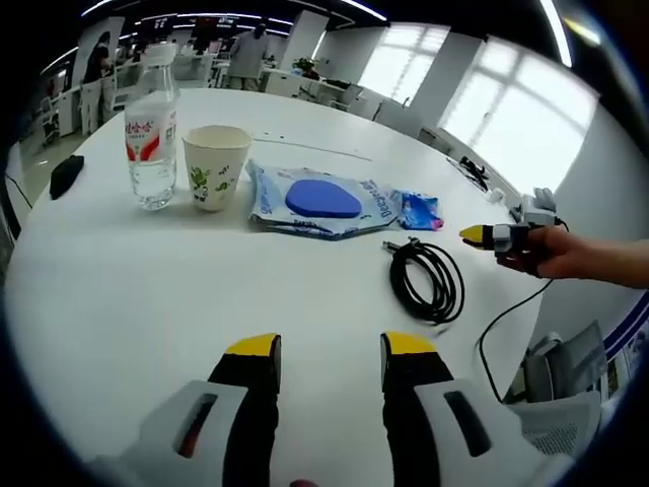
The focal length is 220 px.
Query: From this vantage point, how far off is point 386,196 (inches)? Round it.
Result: 13 inches
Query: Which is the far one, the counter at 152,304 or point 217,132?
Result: point 217,132
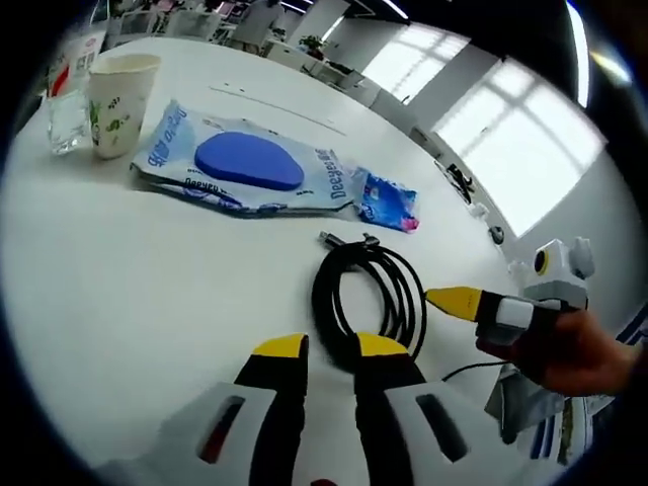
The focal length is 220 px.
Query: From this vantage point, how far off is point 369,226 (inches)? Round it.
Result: 10 inches
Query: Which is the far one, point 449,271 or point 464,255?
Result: point 464,255
